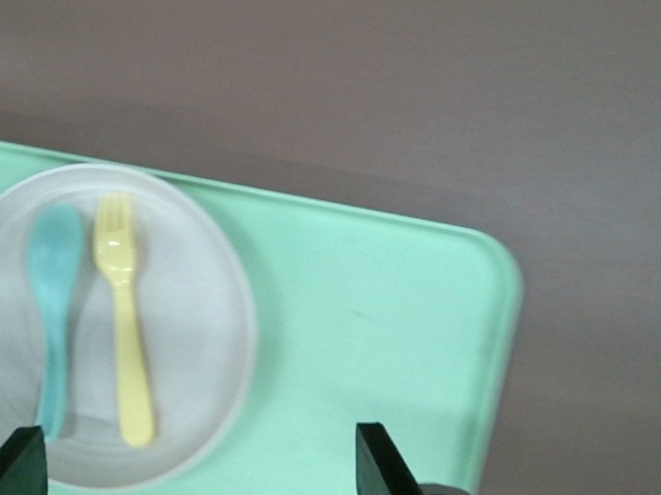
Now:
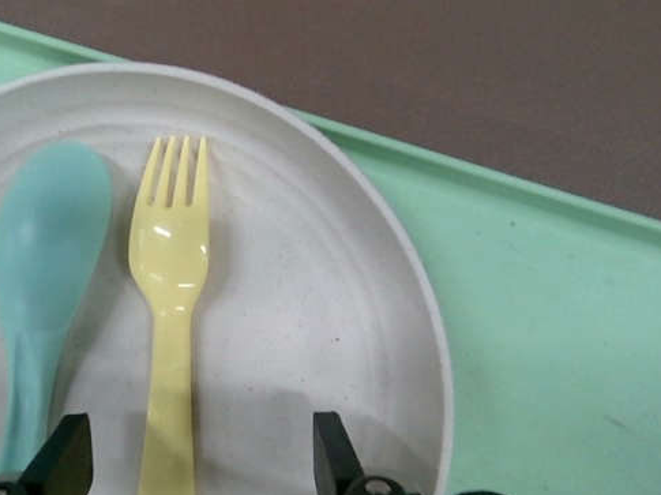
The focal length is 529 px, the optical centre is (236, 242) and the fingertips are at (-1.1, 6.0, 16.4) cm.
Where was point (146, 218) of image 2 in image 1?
[100, 238]
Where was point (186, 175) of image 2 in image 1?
[118, 213]
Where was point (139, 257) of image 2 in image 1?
[100, 258]
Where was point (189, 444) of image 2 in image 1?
[139, 352]
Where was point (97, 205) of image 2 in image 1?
[75, 234]
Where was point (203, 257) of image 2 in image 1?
[133, 254]
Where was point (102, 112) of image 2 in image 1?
[72, 186]
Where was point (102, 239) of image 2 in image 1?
[80, 251]
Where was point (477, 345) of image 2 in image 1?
[280, 281]
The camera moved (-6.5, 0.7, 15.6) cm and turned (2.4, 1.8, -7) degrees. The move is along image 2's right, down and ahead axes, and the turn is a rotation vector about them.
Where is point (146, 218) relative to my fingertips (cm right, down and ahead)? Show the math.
Match in image 1: (100, 238)
Lens distortion: small
Corrected for the turn = (100, 238) rotated by (-2.4, -1.8, 7) degrees = (82, 242)
Disparity in x = 82 - 146 = -64 px
Pixels from centre = 82 - 236 = -154 px
Depth = (focal length · move right - pixels from centre · move ahead) / disparity = (529 · (-6.5) - (-154) · 15.6) / (-64) = (-3438.5 - (-2402.4)) / (-64) = -1036.1 / (-64) = 16.2 cm
Right of the camera = (x - centre x) · depth / focal length = (146 - 236) · 16.2 / 529 = -2.8 cm
Down from the camera = (y - centre y) · depth / focal length = (218 - 242) · 16.2 / 529 = -0.7 cm
From the fingertips = (right, down, depth) - fingertips = (-2.8, -0.7, 16.2) - (-1.1, 6.0, 16.4) = (-1.7, -6.7, -0.2) cm
Would closing now pinch that exact spot? no
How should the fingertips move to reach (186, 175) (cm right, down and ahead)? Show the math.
Match in image 1: (118, 213)
Lens distortion: small
Corrected for the turn = (118, 213) rotated by (-2.4, -1.8, 7) degrees = (104, 220)
Disparity in x = 104 - 186 = -82 px
Pixels from centre = 104 - 236 = -132 px
Depth = (focal length · move right - pixels from centre · move ahead) / disparity = (529 · (-6.5) - (-132) · 15.6) / (-82) = (-3438.5 - (-2059.2)) / (-82) = -1379.3 / (-82) = 16.8 cm
Right of the camera = (x - centre x) · depth / focal length = (186 - 236) · 16.8 / 529 = -1.6 cm
Down from the camera = (y - centre y) · depth / focal length = (175 - 242) · 16.8 / 529 = -2.1 cm
From the fingertips = (right, down, depth) - fingertips = (-1.6, -2.1, 16.8) - (-1.1, 6.0, 16.4) = (-0.5, -8.1, 0.4) cm
Would closing now pinch that exact spot? no
